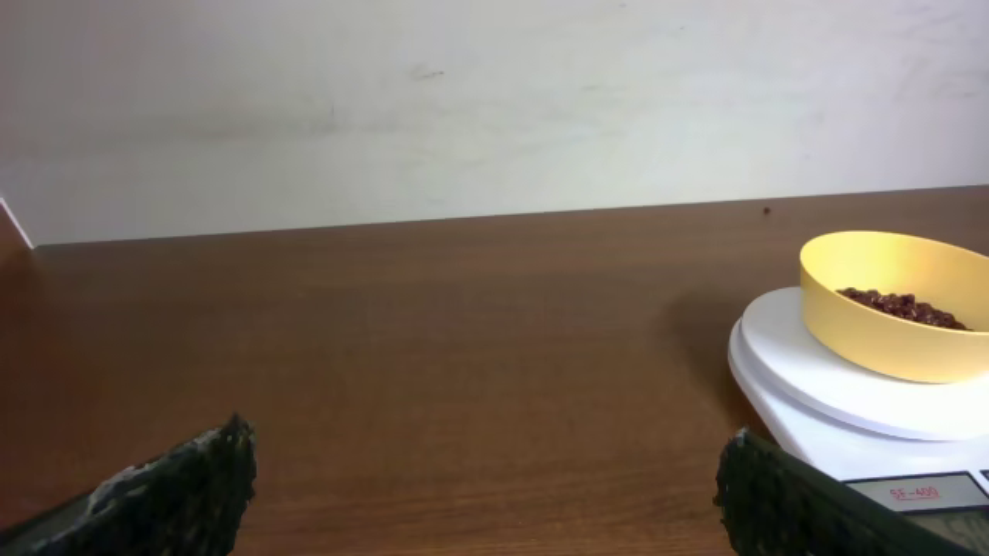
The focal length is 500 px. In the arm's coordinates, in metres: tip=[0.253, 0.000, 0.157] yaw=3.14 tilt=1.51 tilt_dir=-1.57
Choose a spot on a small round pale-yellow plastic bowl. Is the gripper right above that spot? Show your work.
Small round pale-yellow plastic bowl: pixel (893, 263)
Where the gripper would land: below the image
Gap right in the image ≈ 0.266 m
Gap up in the image ≈ 0.233 m
Image right, in the arm's axes = (cos(yaw), sin(yaw)) = (cos(3.14), sin(3.14)) = (-1.000, 0.002)
Image up, in the arm's axes = (-sin(yaw), cos(yaw)) = (-0.002, -1.000)
Move = gap right · image right + gap up · image up = 0.266 · (-1.000, 0.002) + 0.233 · (-0.002, -1.000) = (-0.266, -0.232) m
Goal = tip + move = (0.253, 0.000) + (-0.266, -0.232) = (-0.013, -0.232) m
Distance to move = √((-0.266)² + (-0.232)²) = 0.353 m
Lined up (within 0.02 m)? 0.353 ≥ 0.02, so no
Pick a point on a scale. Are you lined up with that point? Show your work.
Scale: pixel (890, 433)
Where the gripper would land: below the image
Gap right in the image ≈ 0.204 m
Gap up in the image ≈ 0.124 m
Image right, in the arm's axes = (cos(yaw), sin(yaw)) = (cos(3.14), sin(3.14)) = (-1.000, 0.002)
Image up, in the arm's axes = (-sin(yaw), cos(yaw)) = (-0.002, -1.000)
Move = gap right · image right + gap up · image up = 0.204 · (-1.000, 0.002) + 0.124 · (-0.002, -1.000) = (-0.204, -0.124) m
Goal = tip + move = (0.253, 0.000) + (-0.204, -0.124) = (0.049, -0.124) m
Distance to move = √((-0.204)² + (-0.124)²) = 0.239 m
Lined up (within 0.02 m)? 0.239 ≥ 0.02, so no
